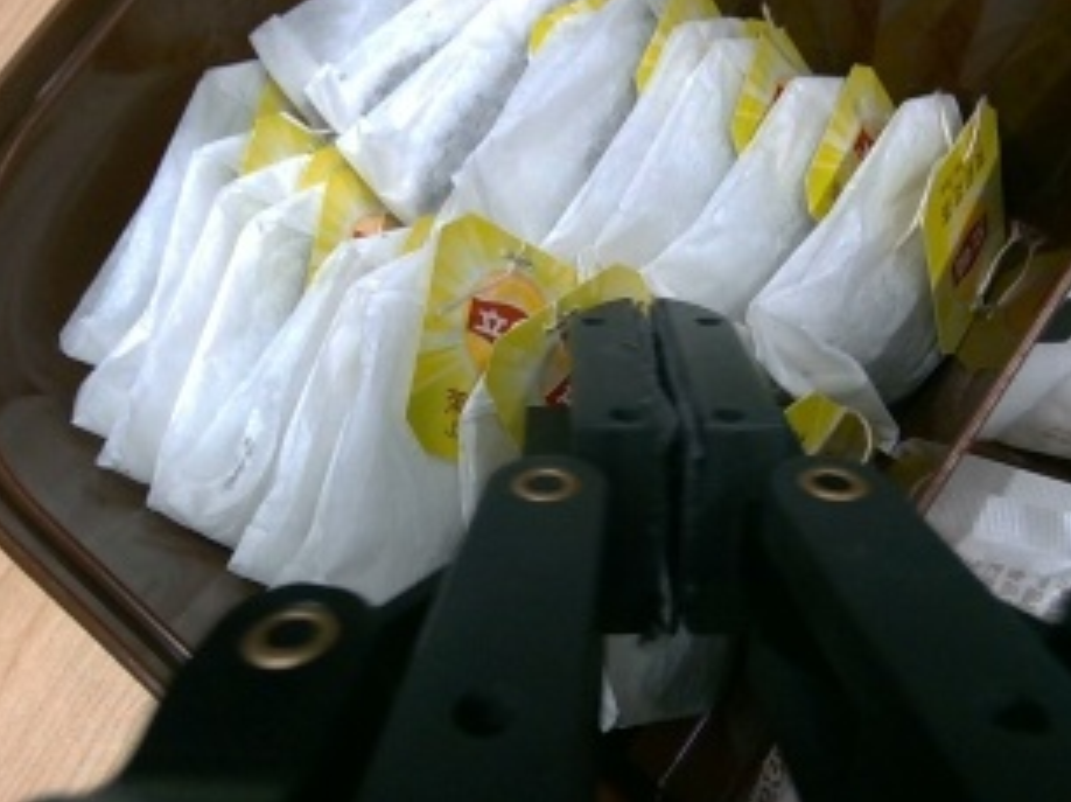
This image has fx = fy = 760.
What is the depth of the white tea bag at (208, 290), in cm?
11.8
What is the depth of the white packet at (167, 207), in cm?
12.4
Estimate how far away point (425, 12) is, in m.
0.13
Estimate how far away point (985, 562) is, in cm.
9.4
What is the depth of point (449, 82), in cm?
12.7
